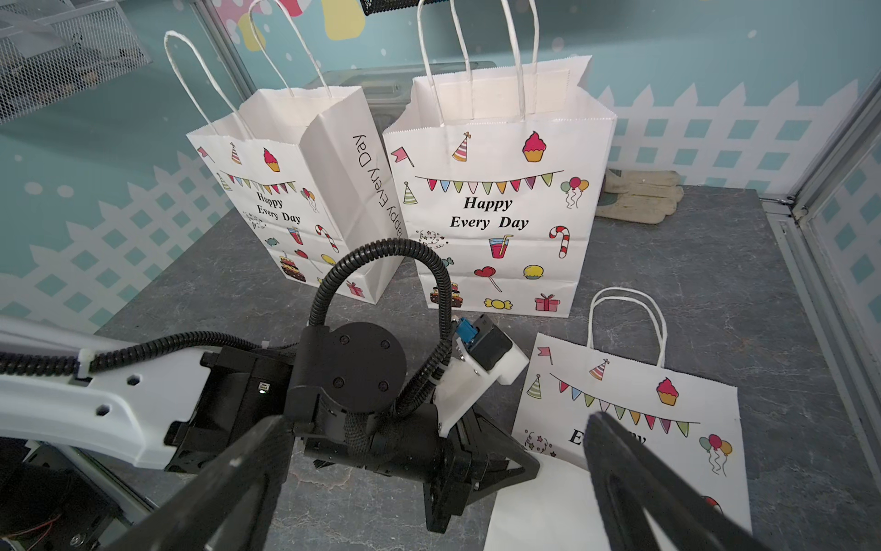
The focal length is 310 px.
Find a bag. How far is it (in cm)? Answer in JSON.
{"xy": [497, 171], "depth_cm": 30.6}
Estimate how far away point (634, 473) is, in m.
0.072
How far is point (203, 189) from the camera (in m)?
0.792
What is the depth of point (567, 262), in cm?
36.8
